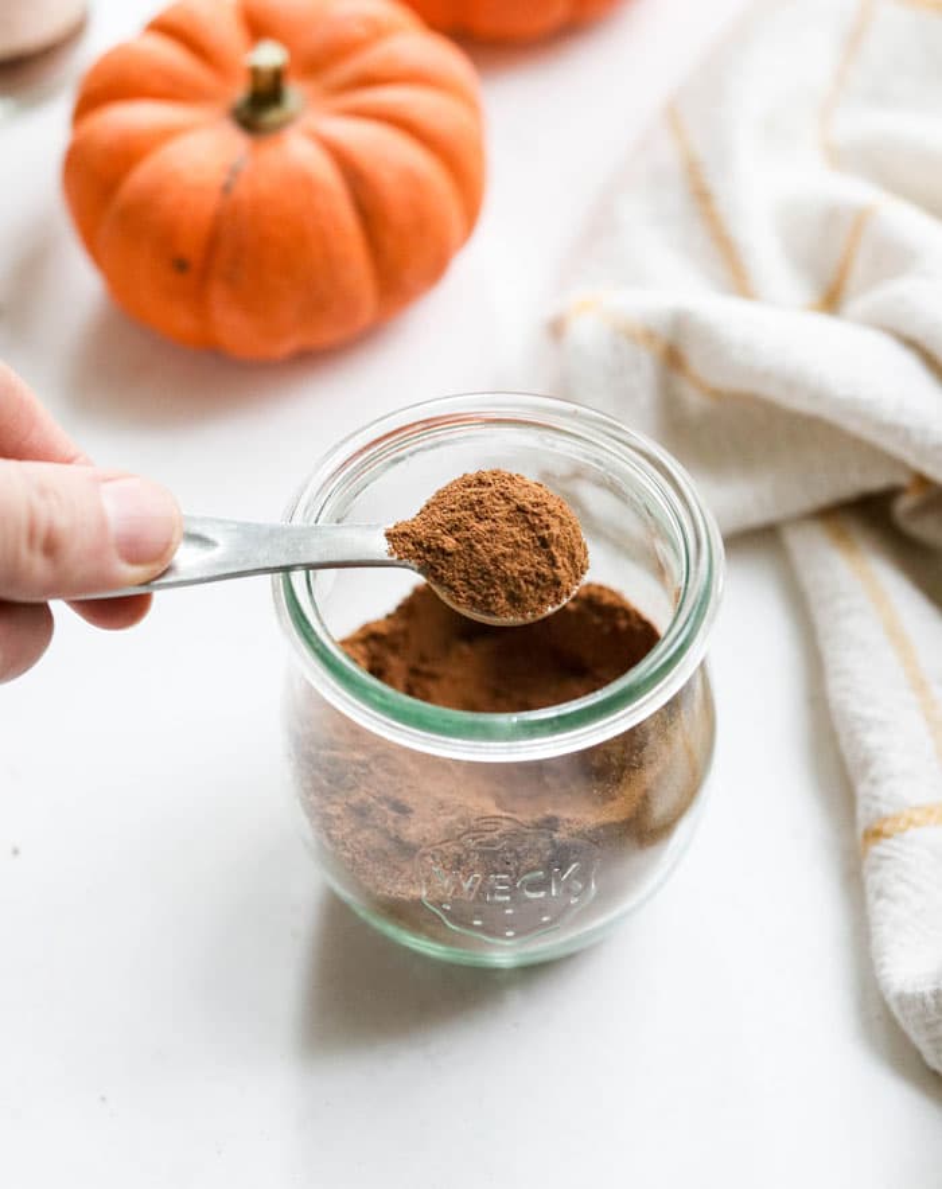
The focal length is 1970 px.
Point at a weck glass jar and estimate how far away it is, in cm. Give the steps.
Position in the image: (517, 776)
Edge pixels: (481, 962), (529, 397)
Span in the image = √((529 - 481)² + (962 - 397)²) = 567 px
Actual span ≈ 8.7 cm
Depth = focal length · actual span / span in the image = 1970 · 8.7 / 567 = 30.2 cm
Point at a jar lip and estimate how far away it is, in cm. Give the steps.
Position in the image: (524, 724)
Edge pixels: (277, 611), (721, 574)
Span in the image = √((721 - 277)² + (611 - 574)²) = 446 px
Actual span ≈ 6.5 cm
Depth = focal length · actual span / span in the image = 1970 · 6.5 / 446 = 28.7 cm
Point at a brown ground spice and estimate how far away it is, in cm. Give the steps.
Position in the image: (462, 798)
Edge pixels: (300, 786), (708, 705)
Span in the image = √((708 - 300)² + (786 - 705)²) = 416 px
Actual span ≈ 6.4 cm
Depth = focal length · actual span / span in the image = 1970 · 6.4 / 416 = 30.3 cm
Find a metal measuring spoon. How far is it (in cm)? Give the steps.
Position in the image: (284, 553)
Edge pixels: (86, 597), (575, 589)
Span in the image = √((575 - 86)² + (597 - 589)²) = 489 px
Actual span ≈ 7.2 cm
Depth = focal length · actual span / span in the image = 1970 · 7.2 / 489 = 29.0 cm
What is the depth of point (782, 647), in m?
0.370
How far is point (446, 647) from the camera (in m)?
0.326
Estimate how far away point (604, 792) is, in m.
0.295
